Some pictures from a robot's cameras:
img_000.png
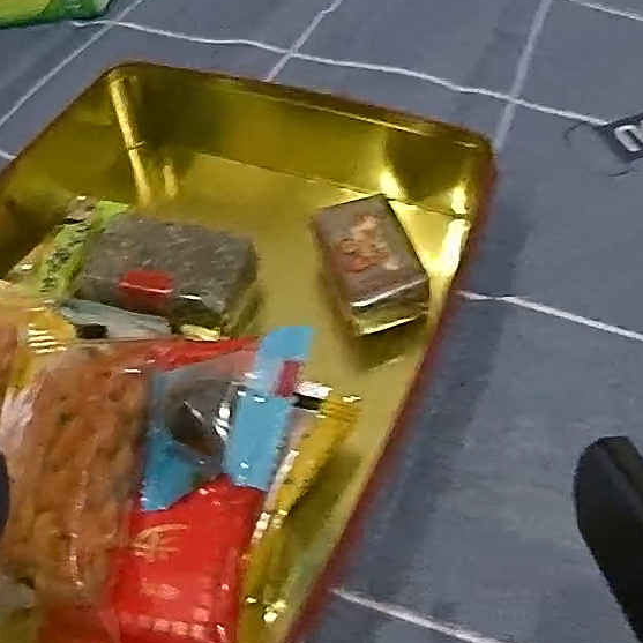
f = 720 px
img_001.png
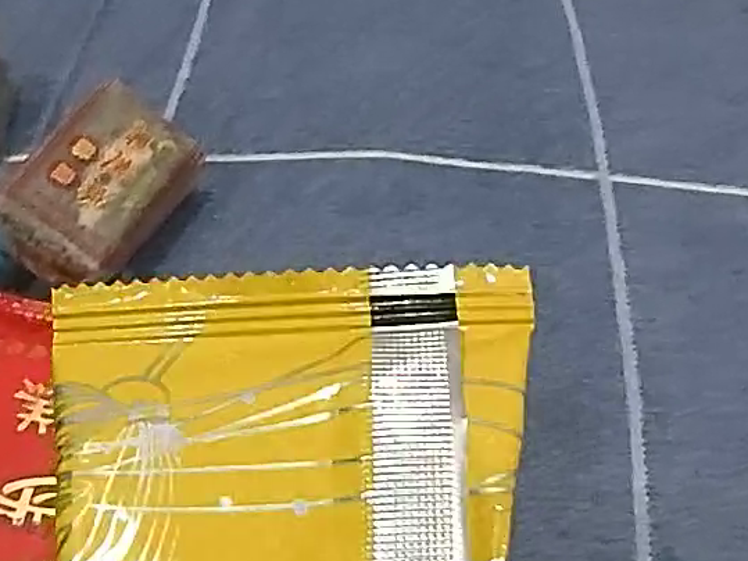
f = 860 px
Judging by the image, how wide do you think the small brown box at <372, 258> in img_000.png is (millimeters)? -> 34
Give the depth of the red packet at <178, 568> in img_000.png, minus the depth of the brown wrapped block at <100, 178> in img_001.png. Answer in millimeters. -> -27
